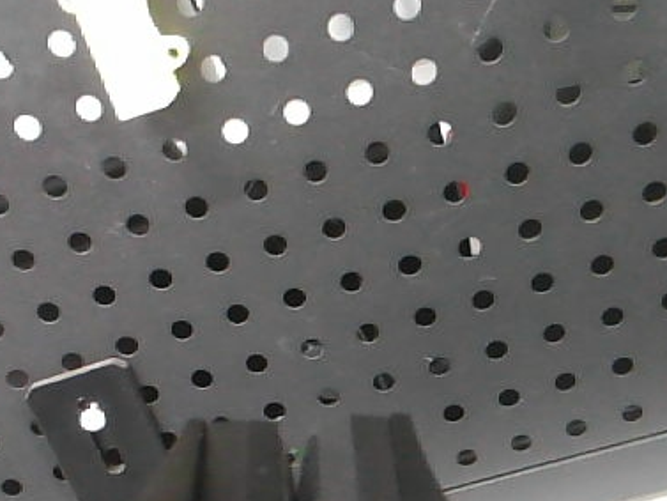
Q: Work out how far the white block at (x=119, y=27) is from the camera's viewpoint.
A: The camera is separated from the white block at (x=119, y=27) by 0.17 m.
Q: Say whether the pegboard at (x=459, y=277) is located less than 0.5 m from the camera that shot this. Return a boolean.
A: True
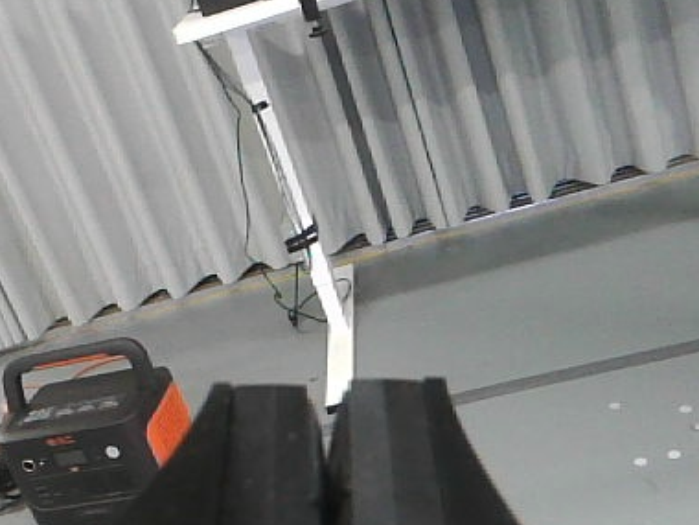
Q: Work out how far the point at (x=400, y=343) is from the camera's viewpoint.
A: The camera is separated from the point at (x=400, y=343) by 2.07 m.
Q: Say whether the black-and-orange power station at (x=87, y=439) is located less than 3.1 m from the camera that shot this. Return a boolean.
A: True
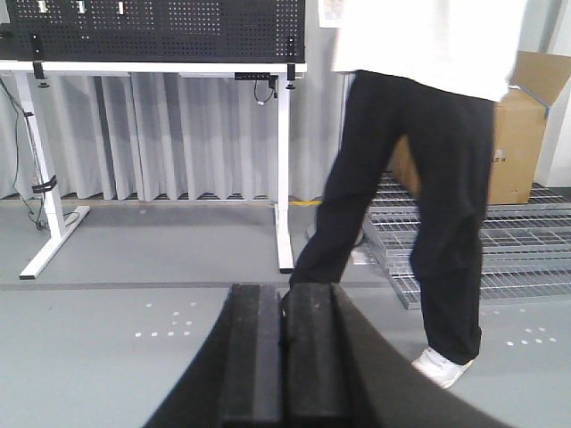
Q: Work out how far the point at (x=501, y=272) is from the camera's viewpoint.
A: The camera is separated from the point at (x=501, y=272) by 1.87 m.
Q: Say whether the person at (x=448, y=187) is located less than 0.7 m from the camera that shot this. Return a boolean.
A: False
